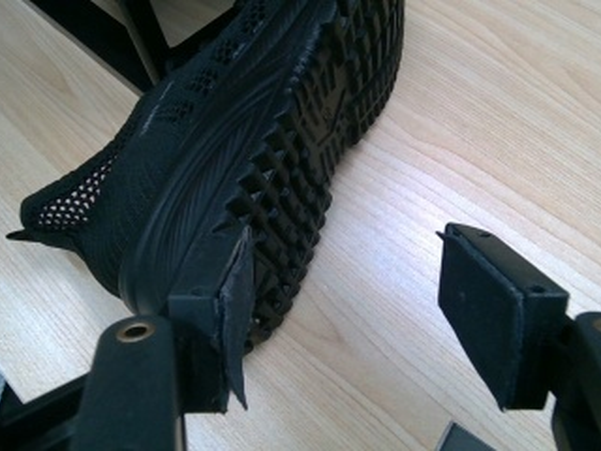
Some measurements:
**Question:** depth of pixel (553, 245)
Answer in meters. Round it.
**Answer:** 0.21 m

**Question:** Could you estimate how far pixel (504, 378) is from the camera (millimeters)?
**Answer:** 74 mm

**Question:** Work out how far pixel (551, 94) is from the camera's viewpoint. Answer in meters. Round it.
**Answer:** 0.26 m

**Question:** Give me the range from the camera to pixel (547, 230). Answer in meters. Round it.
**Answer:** 0.22 m

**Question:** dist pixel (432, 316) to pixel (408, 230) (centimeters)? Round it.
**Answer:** 5 cm

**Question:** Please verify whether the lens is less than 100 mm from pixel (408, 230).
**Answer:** no

